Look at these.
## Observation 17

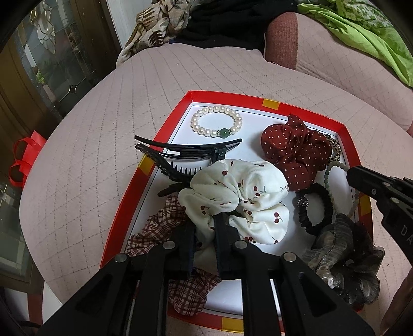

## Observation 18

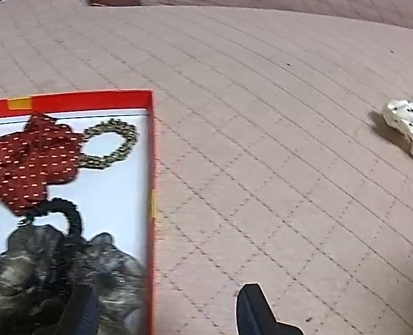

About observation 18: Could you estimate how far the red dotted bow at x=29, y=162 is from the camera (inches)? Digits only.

10.1

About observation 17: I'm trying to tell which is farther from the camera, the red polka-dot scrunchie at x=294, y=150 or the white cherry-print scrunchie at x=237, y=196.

red polka-dot scrunchie

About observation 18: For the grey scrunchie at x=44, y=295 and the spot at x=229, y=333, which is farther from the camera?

spot at x=229, y=333

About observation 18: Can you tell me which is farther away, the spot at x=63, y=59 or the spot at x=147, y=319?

spot at x=63, y=59

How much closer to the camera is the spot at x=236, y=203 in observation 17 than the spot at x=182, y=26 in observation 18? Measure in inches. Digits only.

15.2

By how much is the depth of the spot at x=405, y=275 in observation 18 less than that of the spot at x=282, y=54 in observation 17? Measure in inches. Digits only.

3.5

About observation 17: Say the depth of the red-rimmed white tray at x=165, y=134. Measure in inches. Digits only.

7.3

